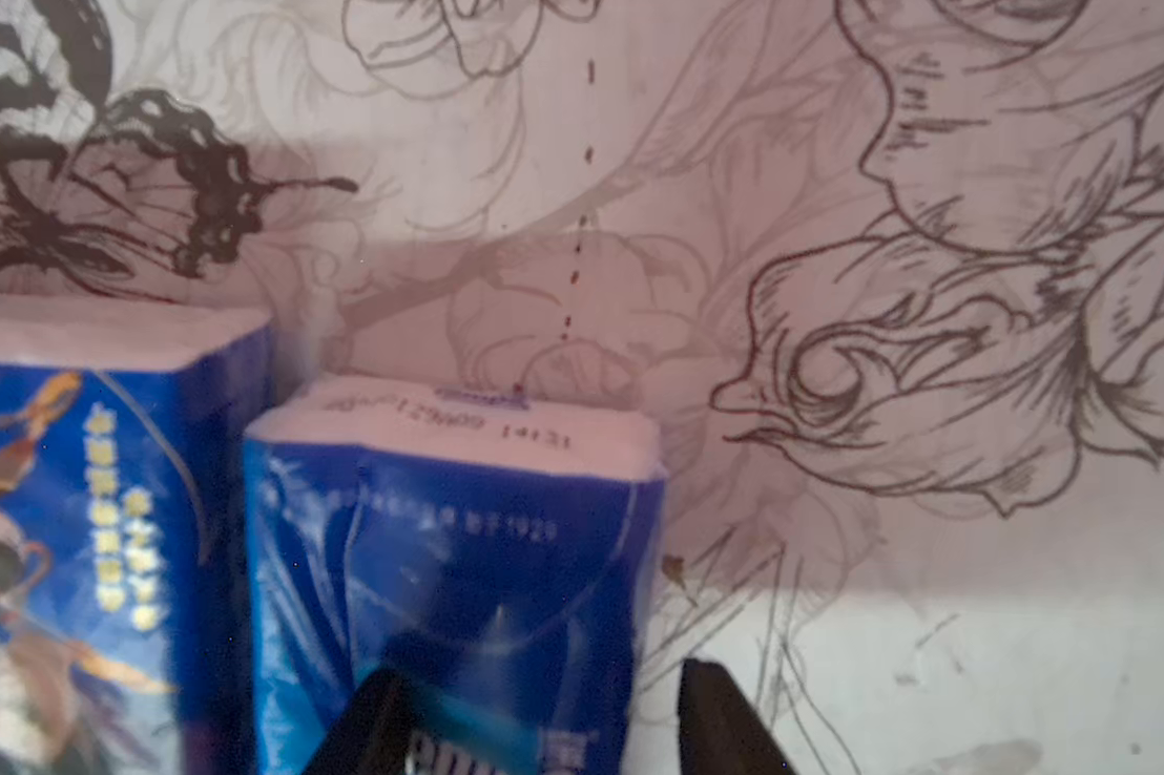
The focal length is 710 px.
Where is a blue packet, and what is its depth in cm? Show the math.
Position in the image: (453, 520)
Opposite edges: (256, 651), (631, 685)
Size in the image = √((631 - 256)² + (685 - 651)²) = 377 px
Real size ≈ 4.5 cm
Depth = focal length × real size / size in the image = 710 × 4.5 / 377 = 8.5 cm
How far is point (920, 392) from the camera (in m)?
0.102
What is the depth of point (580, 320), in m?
0.105
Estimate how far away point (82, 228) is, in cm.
10.9
